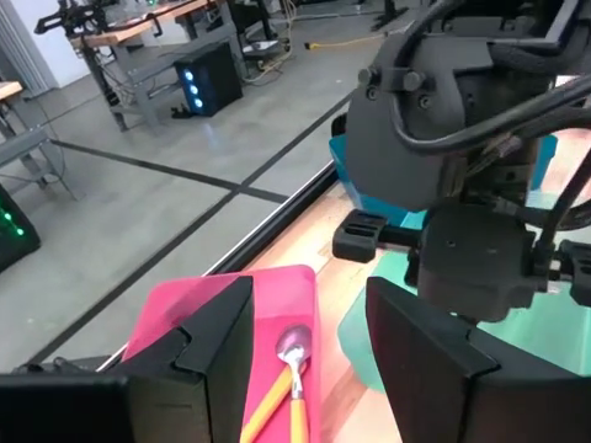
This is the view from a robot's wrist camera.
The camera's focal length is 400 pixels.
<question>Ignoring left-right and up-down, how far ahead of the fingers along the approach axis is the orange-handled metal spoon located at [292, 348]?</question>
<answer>About 9 inches</answer>
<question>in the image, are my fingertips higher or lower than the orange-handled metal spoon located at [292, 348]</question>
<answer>Higher</answer>
